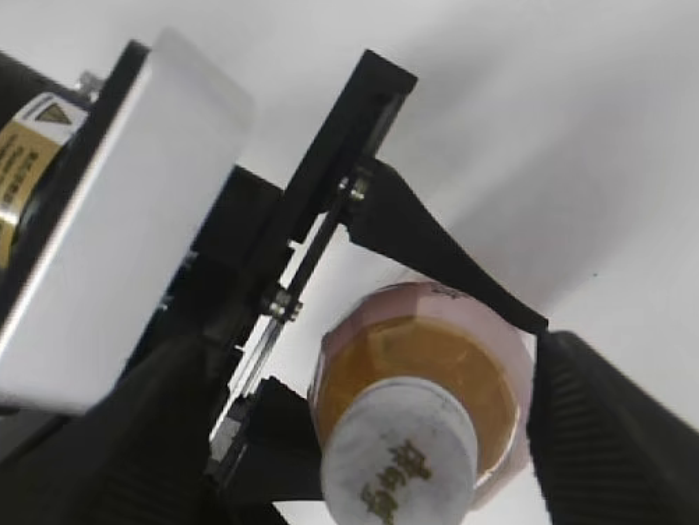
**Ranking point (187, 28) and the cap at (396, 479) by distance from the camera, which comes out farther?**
point (187, 28)

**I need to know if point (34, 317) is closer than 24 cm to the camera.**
yes

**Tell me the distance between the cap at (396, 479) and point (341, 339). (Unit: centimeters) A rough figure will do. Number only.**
6

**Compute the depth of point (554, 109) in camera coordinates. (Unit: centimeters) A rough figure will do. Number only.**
33

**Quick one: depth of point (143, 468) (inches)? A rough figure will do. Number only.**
4

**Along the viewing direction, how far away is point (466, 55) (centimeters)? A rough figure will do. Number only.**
33

